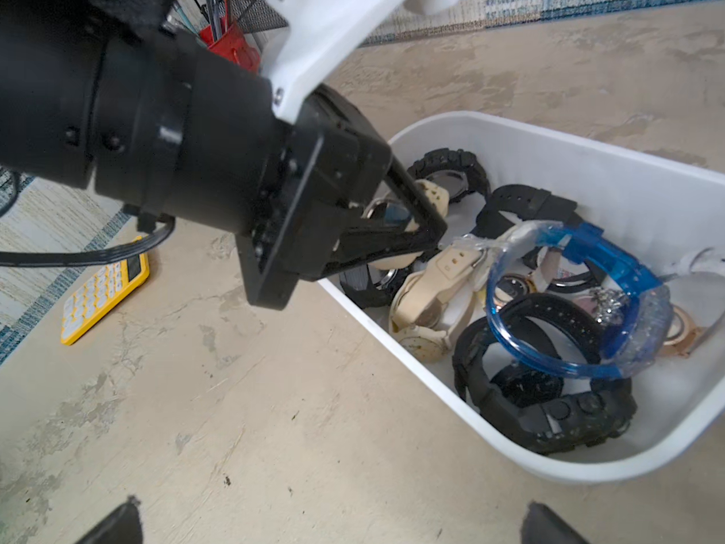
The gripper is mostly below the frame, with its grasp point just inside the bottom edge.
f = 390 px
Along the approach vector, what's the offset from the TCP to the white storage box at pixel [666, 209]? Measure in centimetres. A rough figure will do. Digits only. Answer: 15
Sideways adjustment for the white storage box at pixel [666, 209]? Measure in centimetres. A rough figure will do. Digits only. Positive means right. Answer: +18
